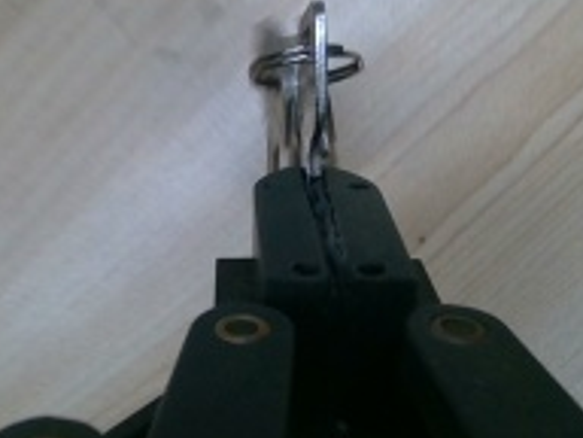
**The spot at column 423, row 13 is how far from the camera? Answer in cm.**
Estimated at 17.0 cm.

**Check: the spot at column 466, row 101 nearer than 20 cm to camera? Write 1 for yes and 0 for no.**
1

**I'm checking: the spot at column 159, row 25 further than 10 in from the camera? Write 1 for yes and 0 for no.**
0

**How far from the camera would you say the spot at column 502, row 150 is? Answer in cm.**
The depth is 17.1 cm.

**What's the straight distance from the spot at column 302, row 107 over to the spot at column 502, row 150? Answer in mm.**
roughly 53 mm

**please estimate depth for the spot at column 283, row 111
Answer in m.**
About 0.161 m from the camera.

